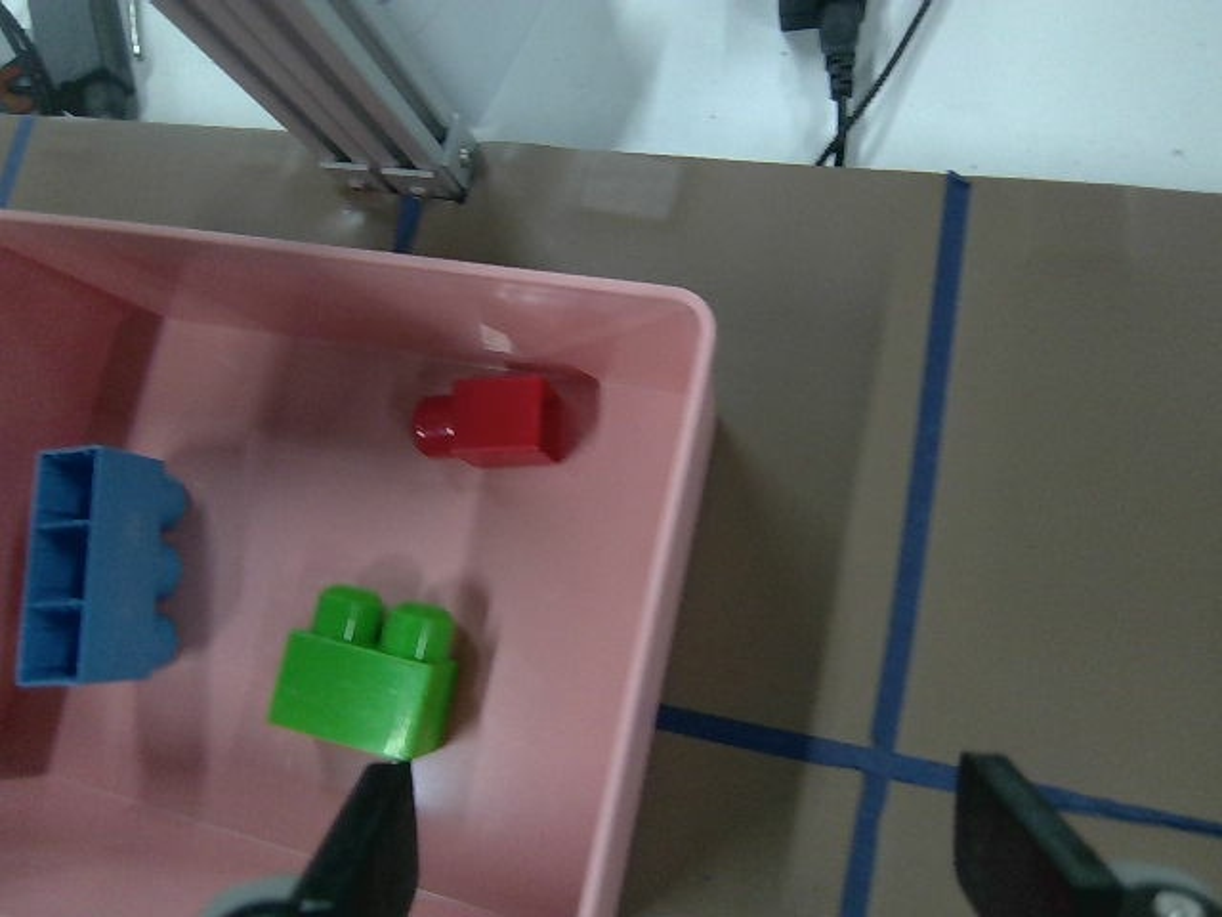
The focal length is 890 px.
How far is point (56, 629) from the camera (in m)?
0.361
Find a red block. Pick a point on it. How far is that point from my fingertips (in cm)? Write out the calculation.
Where the fingertips would meet: at (680, 778), depth ≈ 16.0 cm
Red block: at (501, 419), depth ≈ 35.5 cm
Forward = object depth - fingertip depth = 35.5 - 16.0 = 19.5 cm
Right of the fingertips ≈ -5.7 cm
Down from the fingertips ≈ -7.3 cm
Straight-line distance = sqrt(forward^2 + right^2 + down^2) = sqrt(19.5^2 + (-5.7)^2 + (-7.3)^2) = 21.6 cm
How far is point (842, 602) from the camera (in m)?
0.345
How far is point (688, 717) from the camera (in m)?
0.350
